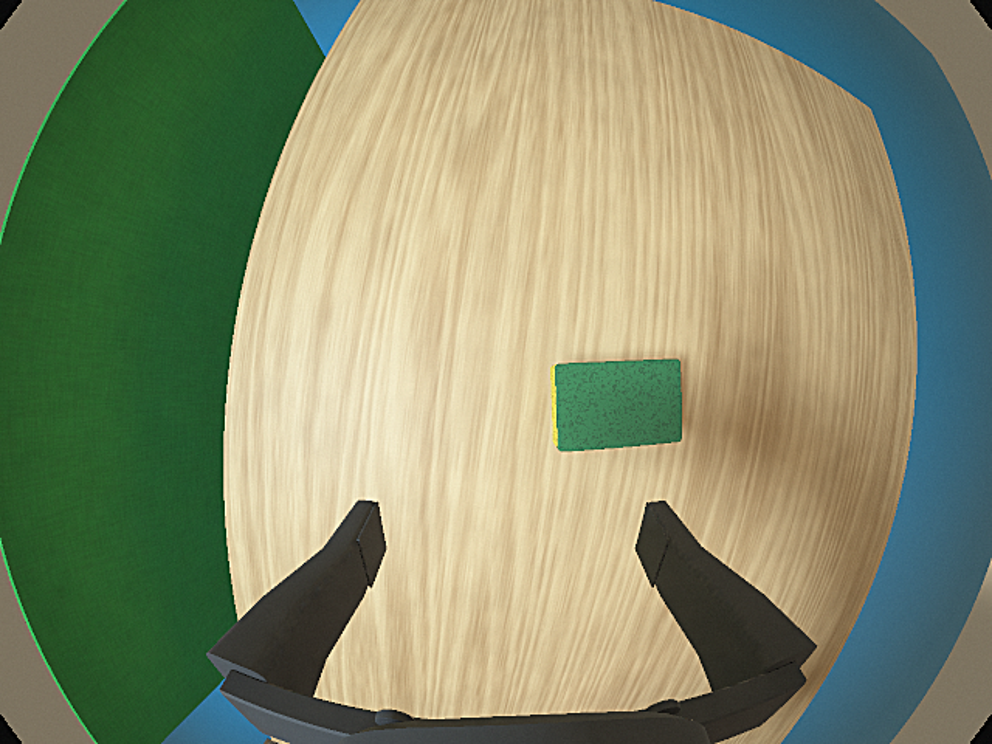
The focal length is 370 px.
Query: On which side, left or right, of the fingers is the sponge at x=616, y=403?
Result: The answer is right.
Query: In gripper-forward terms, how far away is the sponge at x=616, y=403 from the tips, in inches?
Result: 6.4 inches more.
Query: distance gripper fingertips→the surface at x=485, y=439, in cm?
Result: 19.8 centimeters, roughly.
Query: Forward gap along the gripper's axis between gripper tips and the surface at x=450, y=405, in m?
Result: 0.196 meters along the approach axis.
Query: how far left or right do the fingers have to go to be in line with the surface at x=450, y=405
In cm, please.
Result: Estimate: 4.4 centimeters to the left.
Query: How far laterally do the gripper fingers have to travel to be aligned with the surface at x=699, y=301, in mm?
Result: Something like 173 millimeters to the right.
